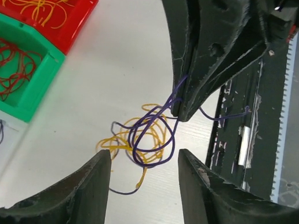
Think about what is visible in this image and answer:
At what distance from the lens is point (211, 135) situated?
43.4cm

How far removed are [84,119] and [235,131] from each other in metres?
0.260

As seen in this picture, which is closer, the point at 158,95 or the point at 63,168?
the point at 63,168

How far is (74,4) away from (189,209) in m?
0.429

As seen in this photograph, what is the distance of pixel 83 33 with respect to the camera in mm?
445

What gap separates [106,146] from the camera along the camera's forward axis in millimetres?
402

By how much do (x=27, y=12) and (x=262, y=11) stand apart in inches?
16.90

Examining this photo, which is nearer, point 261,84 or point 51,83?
point 51,83

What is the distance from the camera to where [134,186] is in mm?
394

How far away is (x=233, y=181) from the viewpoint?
16.40 inches

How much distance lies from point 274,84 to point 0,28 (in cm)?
47.1

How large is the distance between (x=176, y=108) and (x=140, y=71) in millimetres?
268

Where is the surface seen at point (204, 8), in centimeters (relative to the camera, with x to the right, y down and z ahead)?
(2.4, -4.6, 11.3)

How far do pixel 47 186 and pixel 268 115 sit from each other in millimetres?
396

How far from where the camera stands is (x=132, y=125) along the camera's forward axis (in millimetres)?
418

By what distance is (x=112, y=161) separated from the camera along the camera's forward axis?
0.399m

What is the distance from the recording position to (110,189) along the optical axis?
15.26 inches

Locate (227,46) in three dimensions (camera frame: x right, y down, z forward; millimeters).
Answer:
(38, -32, 123)

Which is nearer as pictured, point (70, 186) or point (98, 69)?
point (70, 186)

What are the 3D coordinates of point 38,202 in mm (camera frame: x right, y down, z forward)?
(-33, 27, 73)

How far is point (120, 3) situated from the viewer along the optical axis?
0.469 metres

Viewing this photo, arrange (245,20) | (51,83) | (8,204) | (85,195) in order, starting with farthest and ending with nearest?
(51,83) > (8,204) > (245,20) > (85,195)

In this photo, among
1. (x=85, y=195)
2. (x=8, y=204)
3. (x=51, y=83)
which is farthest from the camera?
(x=51, y=83)
